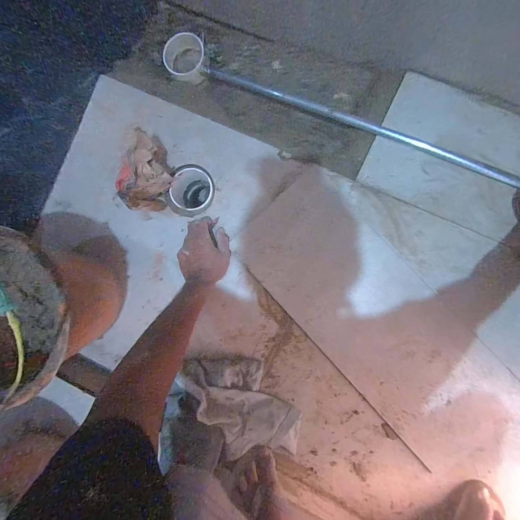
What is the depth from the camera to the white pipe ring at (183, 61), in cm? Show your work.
Edge pixels: (184, 31), (184, 81)
Real size across the view ≈ 11.5 cm
Apparent size = 81 - 31 = 50 px
Focal length ≈ 260 px
Depth = focal length × real size / apparent size = 260 × 11.5 / 50 = 59.8 cm
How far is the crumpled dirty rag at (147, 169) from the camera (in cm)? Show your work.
Edge pixels: (140, 128), (141, 210)
Real size across the view ≈ 16.4 cm
Apparent size = √((141 - 140)² + (210 - 128)²) = 82 px
Depth = focal length × real size / apparent size = 260 × 16.4 / 82 = 52.0 cm
